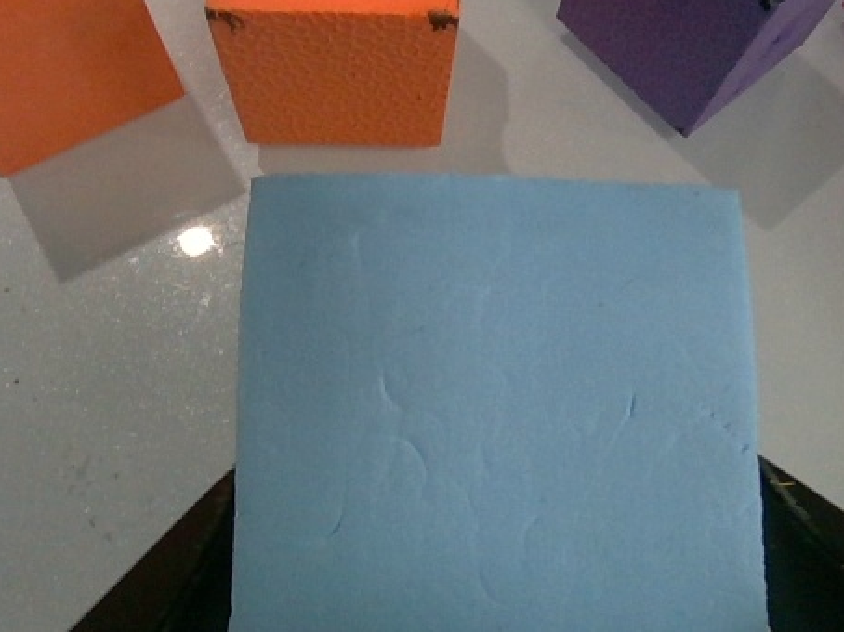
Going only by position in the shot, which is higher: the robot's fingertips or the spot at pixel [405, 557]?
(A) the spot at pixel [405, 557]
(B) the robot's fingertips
(B) the robot's fingertips
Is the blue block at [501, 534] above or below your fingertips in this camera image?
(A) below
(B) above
(A) below
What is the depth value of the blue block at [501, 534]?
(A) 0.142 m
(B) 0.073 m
(B) 0.073 m
